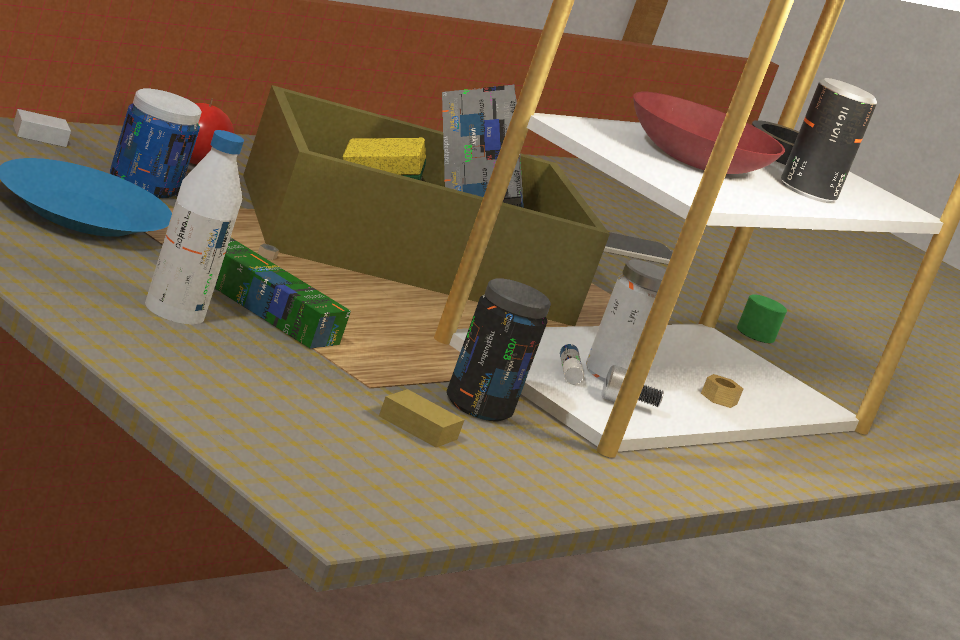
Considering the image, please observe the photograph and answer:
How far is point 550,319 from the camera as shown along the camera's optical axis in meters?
2.519

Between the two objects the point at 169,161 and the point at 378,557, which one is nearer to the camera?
the point at 378,557

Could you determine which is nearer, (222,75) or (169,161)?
(169,161)

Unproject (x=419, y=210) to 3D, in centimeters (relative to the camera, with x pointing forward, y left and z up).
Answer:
(243.2, 6.9, 12.4)

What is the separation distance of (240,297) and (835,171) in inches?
25.61

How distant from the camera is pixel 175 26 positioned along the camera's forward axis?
2777 millimetres

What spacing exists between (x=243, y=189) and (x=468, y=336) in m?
0.560

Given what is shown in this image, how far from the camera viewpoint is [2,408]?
2.874 meters

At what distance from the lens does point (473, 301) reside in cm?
248.8

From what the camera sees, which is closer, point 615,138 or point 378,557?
point 378,557

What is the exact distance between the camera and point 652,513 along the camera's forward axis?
81.41 inches

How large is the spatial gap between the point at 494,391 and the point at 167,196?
54.1 centimetres

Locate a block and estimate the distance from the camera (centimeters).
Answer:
(421,418), 204.2 centimeters

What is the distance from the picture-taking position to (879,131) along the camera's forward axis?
4.774 metres

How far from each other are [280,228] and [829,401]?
2.238ft

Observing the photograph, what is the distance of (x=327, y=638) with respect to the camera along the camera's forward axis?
3.277 m

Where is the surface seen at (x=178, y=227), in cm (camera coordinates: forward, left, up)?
(209.1, 29.4, 9.0)

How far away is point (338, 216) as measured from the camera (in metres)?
2.415

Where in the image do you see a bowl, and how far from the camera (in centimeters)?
[702,125], 236.9 centimeters
